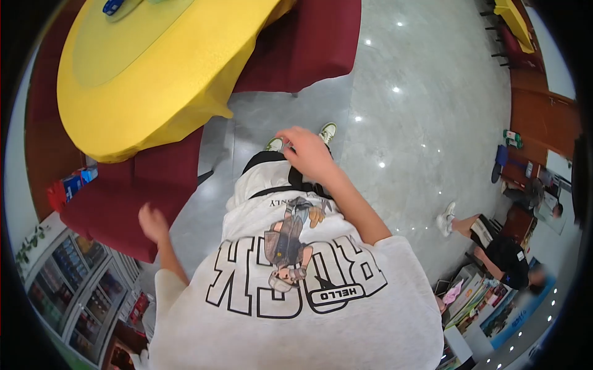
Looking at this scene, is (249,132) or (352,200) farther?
(249,132)

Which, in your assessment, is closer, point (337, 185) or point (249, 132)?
point (337, 185)

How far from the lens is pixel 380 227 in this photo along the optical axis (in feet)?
1.201

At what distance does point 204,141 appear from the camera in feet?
4.386

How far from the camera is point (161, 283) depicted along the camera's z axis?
0.249 meters

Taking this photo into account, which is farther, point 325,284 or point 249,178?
point 249,178

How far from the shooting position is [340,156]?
1475mm

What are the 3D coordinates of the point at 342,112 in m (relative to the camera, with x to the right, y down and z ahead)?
(0.337, -0.531, 1.352)

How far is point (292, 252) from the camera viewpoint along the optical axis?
0.247 metres

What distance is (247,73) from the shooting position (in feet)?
2.609

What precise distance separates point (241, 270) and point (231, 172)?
1.296 meters

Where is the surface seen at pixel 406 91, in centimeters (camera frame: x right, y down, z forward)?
(93.4, -77.5, 130.5)

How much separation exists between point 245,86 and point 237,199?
614 mm

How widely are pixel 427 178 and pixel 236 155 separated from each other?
6.163 feet

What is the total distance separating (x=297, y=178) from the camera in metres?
0.426

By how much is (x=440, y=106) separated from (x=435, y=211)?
48.70 inches

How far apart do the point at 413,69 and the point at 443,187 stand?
1.394 meters

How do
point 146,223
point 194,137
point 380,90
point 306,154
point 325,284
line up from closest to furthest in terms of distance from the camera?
point 325,284 < point 306,154 < point 146,223 < point 194,137 < point 380,90

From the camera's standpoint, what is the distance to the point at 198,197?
152.0cm

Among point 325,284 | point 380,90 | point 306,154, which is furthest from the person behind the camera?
point 380,90

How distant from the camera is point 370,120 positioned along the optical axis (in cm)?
139.8

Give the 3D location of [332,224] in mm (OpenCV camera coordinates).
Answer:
(59, 72, 315)

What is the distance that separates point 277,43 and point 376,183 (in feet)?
4.466
